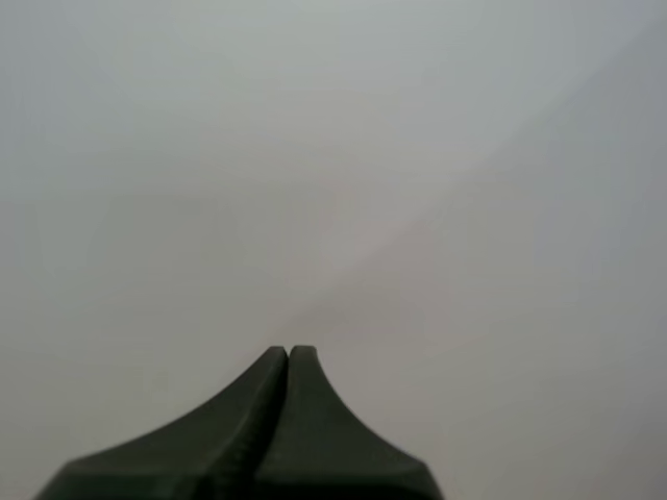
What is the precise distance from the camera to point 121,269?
209 mm

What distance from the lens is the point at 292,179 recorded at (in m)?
0.193

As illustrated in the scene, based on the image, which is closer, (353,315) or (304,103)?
(304,103)

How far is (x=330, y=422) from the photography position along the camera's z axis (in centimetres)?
7.0

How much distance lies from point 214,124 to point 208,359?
0.134m

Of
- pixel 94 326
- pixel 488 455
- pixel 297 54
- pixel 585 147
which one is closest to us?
pixel 297 54

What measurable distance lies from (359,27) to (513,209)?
114 mm

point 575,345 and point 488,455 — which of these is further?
point 488,455

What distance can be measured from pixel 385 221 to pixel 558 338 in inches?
5.20

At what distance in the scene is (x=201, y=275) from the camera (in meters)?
0.213

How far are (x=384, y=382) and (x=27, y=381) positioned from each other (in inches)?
8.37

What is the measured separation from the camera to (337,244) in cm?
20.8

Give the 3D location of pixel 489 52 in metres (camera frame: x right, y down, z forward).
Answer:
(0.066, -0.087, 0.174)

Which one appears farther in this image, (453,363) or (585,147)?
(453,363)

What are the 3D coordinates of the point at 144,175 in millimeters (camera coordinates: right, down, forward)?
(-90, -37, 189)

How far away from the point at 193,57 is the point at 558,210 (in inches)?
7.41

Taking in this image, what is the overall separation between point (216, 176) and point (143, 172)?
3.4 cm

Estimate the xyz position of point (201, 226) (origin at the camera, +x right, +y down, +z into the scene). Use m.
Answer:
(-0.067, -0.014, 0.201)

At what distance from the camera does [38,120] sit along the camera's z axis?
0.580 feet

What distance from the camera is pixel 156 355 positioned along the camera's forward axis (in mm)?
233

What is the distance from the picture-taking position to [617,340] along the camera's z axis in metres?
0.242

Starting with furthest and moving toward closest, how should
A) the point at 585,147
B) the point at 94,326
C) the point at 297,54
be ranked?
the point at 94,326 → the point at 585,147 → the point at 297,54

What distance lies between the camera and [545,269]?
22.0cm
